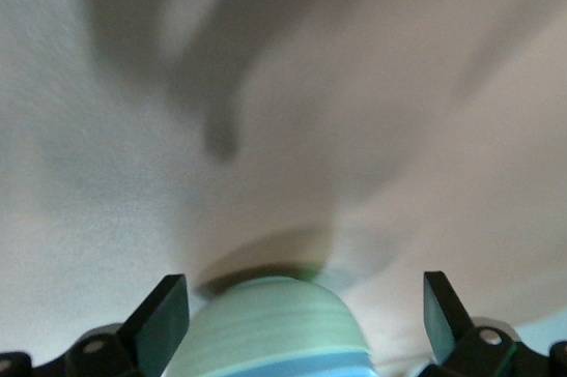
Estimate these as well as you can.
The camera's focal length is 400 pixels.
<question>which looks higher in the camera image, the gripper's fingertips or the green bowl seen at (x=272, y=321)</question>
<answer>In the camera image, the gripper's fingertips appear higher than the green bowl seen at (x=272, y=321).</answer>
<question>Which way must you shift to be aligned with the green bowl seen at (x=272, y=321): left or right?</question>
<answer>For the green bowl seen at (x=272, y=321), it's left.</answer>
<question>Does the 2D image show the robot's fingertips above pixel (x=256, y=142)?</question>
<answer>No.</answer>
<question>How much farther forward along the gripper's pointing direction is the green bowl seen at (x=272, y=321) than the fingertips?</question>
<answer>Around 65 millimeters forward.</answer>
